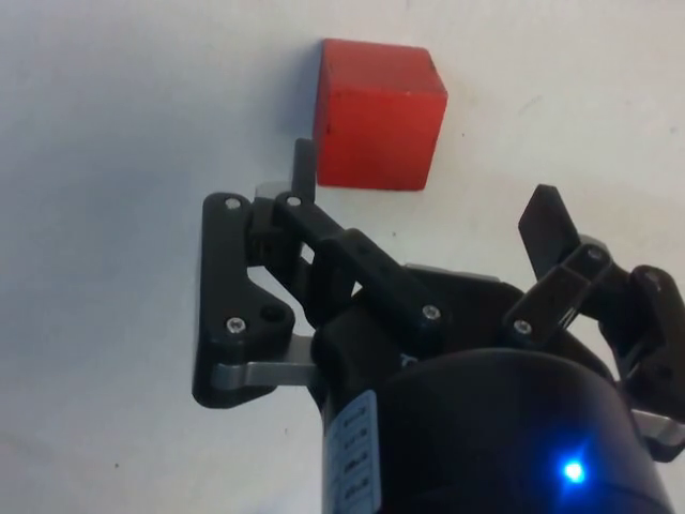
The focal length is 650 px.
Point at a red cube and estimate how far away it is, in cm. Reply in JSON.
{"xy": [377, 114], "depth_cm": 27.1}
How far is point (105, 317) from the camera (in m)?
0.399
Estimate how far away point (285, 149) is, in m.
0.335
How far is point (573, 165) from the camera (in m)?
0.356
